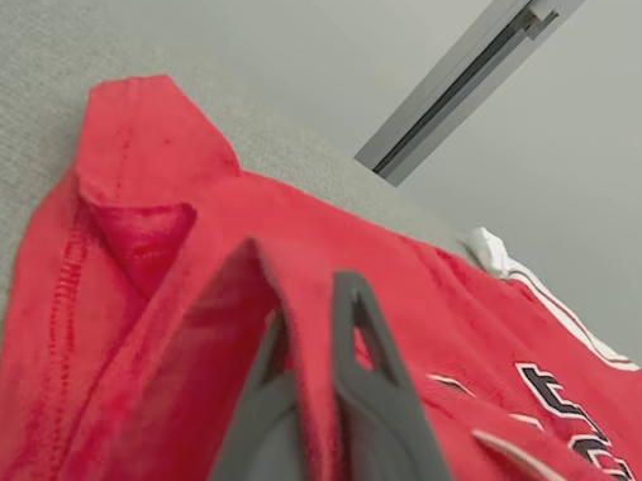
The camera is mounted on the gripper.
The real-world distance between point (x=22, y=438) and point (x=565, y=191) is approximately 72.1 centimetres.
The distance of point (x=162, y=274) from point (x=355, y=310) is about 11.1 centimetres.
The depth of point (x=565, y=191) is 75.4 centimetres.
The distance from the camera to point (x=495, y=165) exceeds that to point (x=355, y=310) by 64.5 centimetres.
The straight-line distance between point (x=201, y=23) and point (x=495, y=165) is 36.8 centimetres.
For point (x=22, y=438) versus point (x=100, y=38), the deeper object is point (x=100, y=38).
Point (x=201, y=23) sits 64.2 centimetres from the camera.
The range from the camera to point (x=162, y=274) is 19.2 centimetres.
